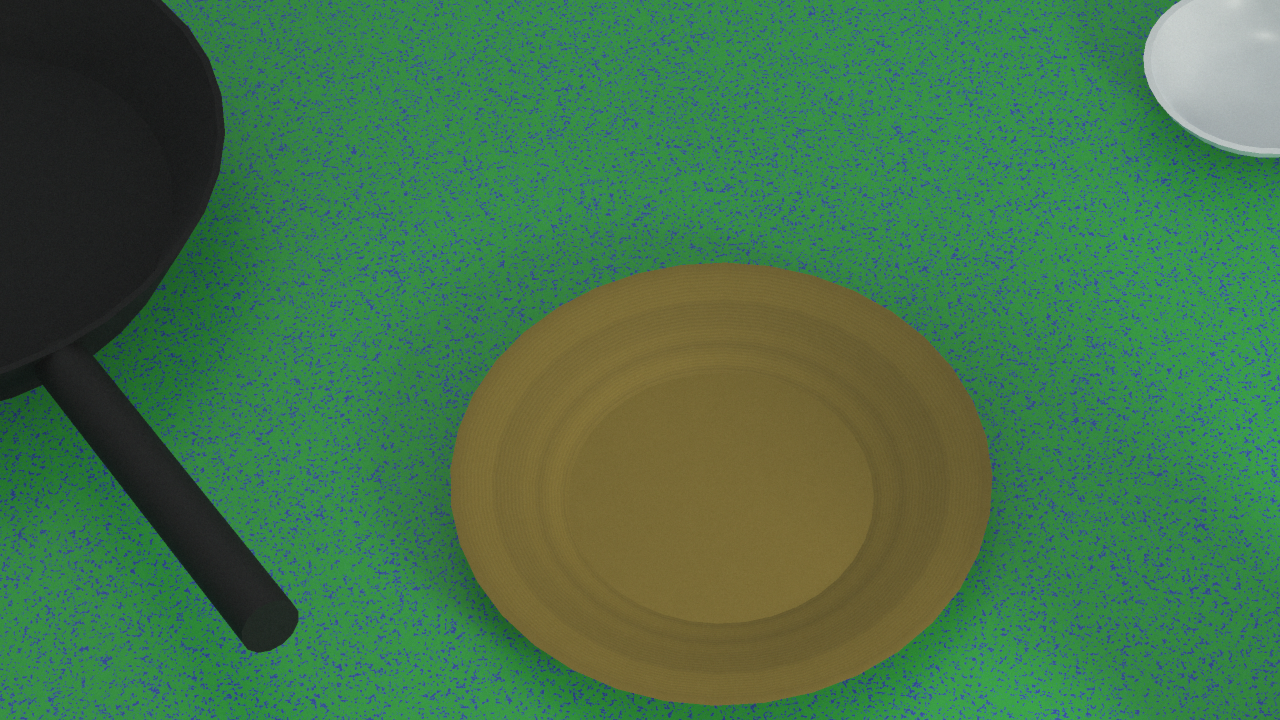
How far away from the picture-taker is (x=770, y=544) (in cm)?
108.0

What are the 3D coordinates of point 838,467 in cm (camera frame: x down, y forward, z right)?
(4.1, 110.1, 7.5)

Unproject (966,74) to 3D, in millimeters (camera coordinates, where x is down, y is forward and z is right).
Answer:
(-120, 1228, 138)

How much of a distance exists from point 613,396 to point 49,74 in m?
0.298

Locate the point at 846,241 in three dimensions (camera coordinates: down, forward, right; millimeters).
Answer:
(-48, 1174, 83)

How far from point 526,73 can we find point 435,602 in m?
0.267

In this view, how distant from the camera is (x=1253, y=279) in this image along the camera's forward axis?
1156 millimetres

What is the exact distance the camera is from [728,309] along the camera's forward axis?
3.730 ft

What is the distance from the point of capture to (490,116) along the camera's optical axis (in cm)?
122.0

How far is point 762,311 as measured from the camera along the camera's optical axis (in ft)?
3.726

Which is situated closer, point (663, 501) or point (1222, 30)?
point (663, 501)

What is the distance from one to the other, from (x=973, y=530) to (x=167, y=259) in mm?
324

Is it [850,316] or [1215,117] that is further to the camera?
[1215,117]

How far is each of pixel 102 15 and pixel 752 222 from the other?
11.33 inches

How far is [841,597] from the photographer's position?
1.061 metres

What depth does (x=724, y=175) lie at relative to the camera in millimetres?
1197

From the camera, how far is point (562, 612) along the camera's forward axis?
105.3 cm

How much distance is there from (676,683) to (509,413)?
13.7 centimetres

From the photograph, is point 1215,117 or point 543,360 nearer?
point 543,360

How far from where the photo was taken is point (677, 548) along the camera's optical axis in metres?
1.080

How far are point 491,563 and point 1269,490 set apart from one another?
0.962 ft
